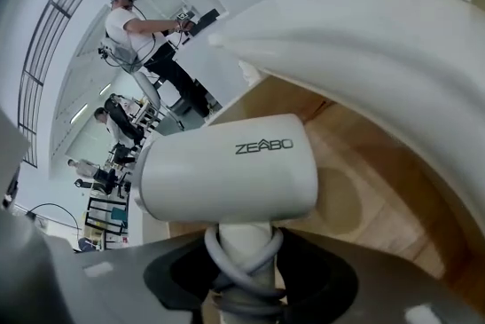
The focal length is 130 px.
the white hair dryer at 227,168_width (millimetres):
64
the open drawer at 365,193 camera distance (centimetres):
10.7
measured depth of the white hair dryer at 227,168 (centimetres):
7.2
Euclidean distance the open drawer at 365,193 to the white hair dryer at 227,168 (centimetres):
13.6
